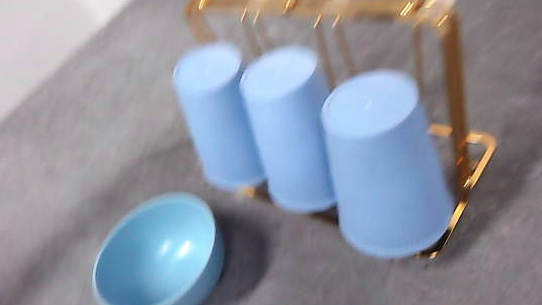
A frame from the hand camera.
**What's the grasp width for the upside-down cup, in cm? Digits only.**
6.7

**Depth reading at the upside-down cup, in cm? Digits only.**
26.5

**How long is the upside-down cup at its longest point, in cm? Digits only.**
12.7

